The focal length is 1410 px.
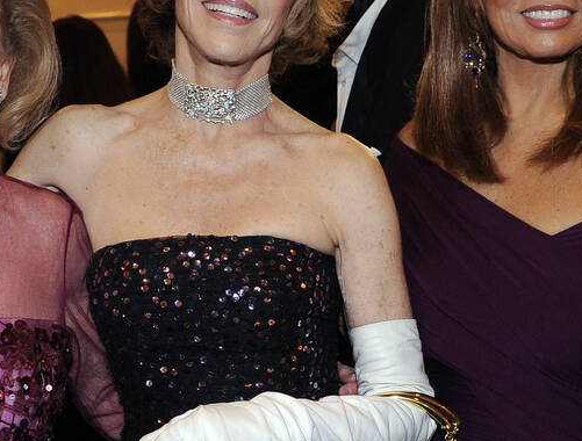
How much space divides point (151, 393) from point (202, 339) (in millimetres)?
108

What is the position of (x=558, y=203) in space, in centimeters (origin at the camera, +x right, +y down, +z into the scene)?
(40, -2, 218)

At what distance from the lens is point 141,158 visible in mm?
2094

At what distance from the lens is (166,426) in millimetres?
1692

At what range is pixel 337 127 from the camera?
3.08 meters

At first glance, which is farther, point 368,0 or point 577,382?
point 368,0

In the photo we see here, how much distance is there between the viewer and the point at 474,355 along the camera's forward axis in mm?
2139

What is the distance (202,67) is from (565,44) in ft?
1.84

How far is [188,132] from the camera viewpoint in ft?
6.94

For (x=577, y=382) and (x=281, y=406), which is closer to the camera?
(x=281, y=406)

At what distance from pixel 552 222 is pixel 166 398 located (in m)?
0.65

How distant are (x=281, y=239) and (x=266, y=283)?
0.08m

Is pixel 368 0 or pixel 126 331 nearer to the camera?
pixel 126 331

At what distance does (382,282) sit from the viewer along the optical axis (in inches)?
79.6

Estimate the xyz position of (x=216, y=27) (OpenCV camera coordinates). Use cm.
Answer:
(-11, -28, 204)

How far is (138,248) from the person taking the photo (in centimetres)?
198

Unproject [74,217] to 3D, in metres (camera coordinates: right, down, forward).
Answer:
(-0.32, 0.00, 2.05)

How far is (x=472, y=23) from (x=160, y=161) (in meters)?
0.60

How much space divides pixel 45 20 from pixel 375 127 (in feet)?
3.00

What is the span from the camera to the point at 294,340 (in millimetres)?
2005

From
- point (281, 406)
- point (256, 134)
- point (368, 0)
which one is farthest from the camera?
point (368, 0)

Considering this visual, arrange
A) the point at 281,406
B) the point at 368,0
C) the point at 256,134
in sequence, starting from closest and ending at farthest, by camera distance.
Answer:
the point at 281,406, the point at 256,134, the point at 368,0

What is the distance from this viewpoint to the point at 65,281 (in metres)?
2.01
